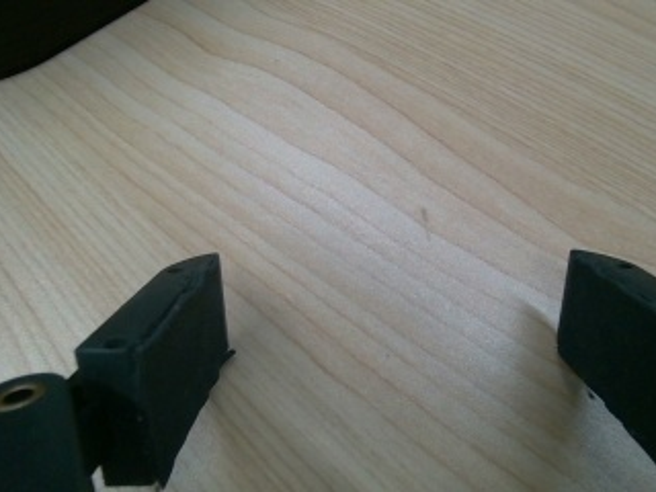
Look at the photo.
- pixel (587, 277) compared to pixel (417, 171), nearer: Pixel (587, 277)
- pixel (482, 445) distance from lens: 9.1 cm
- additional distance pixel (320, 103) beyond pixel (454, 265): 2.9 cm
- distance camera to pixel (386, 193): 12.3 cm
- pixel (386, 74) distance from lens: 14.5 cm
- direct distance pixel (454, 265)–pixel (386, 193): 2.7 cm
